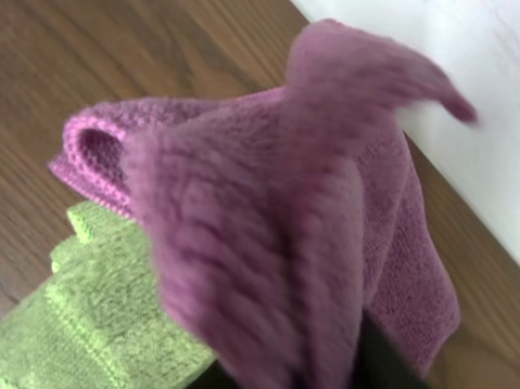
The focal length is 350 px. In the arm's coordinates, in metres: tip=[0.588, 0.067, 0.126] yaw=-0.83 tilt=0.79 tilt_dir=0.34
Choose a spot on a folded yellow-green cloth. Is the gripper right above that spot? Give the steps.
Folded yellow-green cloth: at (87, 313)
Spot straight below the gripper: (226, 301)
Gap right in the image ≈ -0.062 m
Gap up in the image ≈ -0.003 m
Image right, in the arm's axes = (cos(yaw), sin(yaw)) = (cos(-0.83), sin(-0.83)) = (0.675, -0.738)
Image up, in the arm's axes = (-sin(yaw), cos(yaw)) = (0.738, 0.675)
Move = gap right · image right + gap up · image up = -0.062 · (0.675, -0.738) + (-0.003) · (0.738, 0.675) = (-0.044, 0.044) m
New position = tip + move = (0.588, 0.067) + (-0.044, 0.044) = (0.544, 0.111) m
Distance to move = √((-0.044)² + 0.044²) = 0.062 m
Lined up (within 0.02 m)? 0.062 ≥ 0.02, so no
